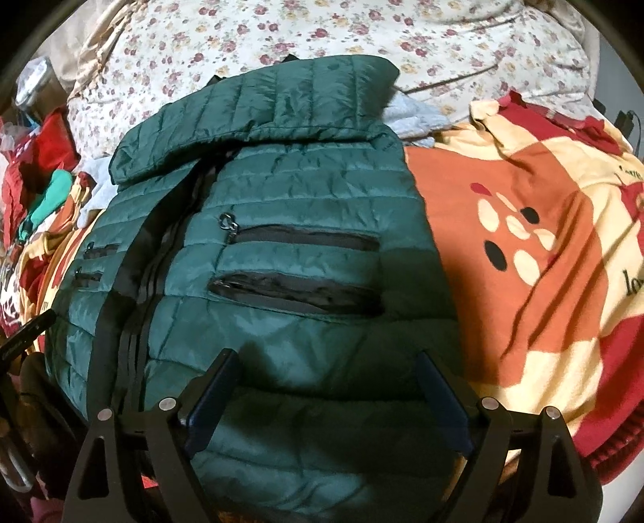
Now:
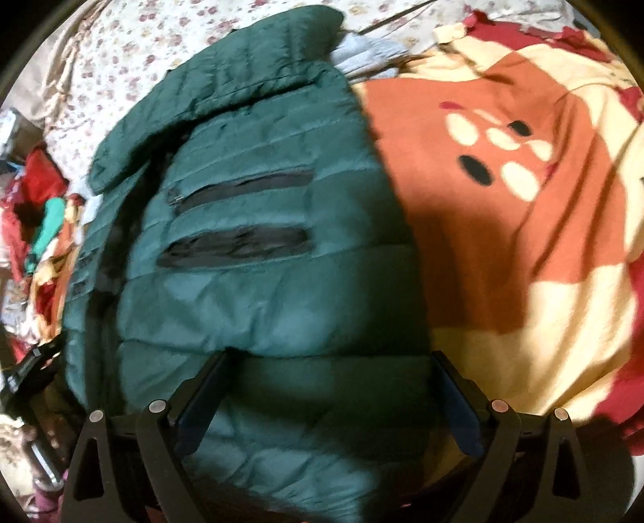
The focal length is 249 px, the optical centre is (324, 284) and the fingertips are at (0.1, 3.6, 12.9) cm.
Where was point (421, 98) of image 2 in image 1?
[455, 175]
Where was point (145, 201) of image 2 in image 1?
[182, 212]
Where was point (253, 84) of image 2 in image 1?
[316, 126]
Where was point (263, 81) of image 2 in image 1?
[326, 126]
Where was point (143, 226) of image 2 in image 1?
[186, 241]
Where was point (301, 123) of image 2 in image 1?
[367, 186]
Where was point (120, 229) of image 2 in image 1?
[151, 234]
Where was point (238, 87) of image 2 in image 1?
[301, 123]
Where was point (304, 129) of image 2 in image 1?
[371, 194]
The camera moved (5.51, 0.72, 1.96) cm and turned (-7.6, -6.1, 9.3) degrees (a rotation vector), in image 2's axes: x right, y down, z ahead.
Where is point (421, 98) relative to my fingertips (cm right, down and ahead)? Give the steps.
Match in image 1: (455, 175)
Lens distortion: large, but it has little effect on this depth
Corrected for the turn = (455, 175) rotated by (7.6, 6.1, -9.3) degrees = (478, 98)
Parallax in x = 478 - 421 = 57 px
Pixels from centre = 478 - 324 = 154 px
Depth = (focal length * move right - pixels from centre * move ahead) / parallax = (249 * 5.51 - 154 * 1.96) / 57 = (1371.99 - 301.84) / 57 = 1070.15 / 57 = 18.8 cm
Right of the camera: about 10.0 cm
Down from the camera: about -19.2 cm
Offset = (right, down, depth) - fingertips = (10.0, -19.2, 18.8) - (0.1, 3.6, 12.9) = (9.9, -22.8, 5.9) cm
Would closing now pinch that exact spot? no
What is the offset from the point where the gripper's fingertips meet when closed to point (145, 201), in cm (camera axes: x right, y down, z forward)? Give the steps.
Match in image 1: (182, 212)
Lens distortion: too large to triangulate
Depth: about 19.9 cm
Right of the camera: about -18.8 cm
Down from the camera: about -8.7 cm
Offset = (right, down, depth) - fingertips = (-18.8, -8.7, 19.9) - (0.1, 3.6, 12.9) = (-18.9, -12.3, 7.0) cm
Would closing now pinch that exact spot? no
